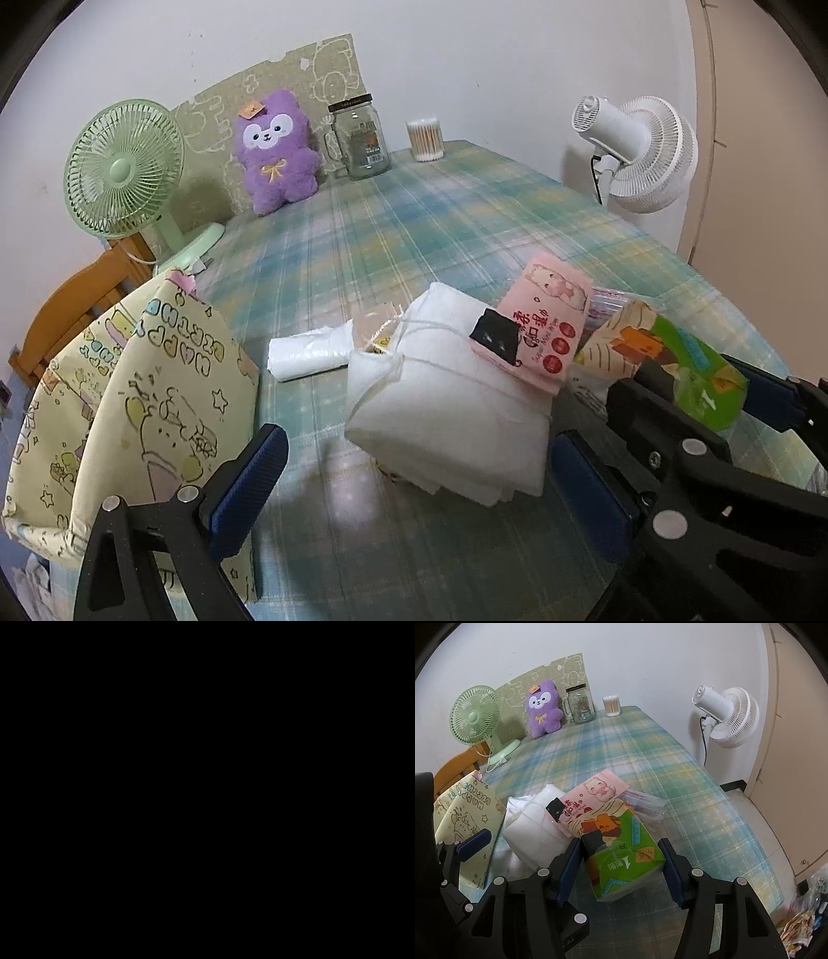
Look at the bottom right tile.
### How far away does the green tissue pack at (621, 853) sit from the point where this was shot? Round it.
0.10 meters

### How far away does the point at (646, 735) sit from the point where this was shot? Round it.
0.33 meters

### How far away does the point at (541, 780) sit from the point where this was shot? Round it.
0.28 meters

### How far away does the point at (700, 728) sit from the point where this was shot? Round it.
0.68 meters

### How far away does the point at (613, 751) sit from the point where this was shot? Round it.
0.30 meters

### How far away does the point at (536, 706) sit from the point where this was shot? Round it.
0.44 meters

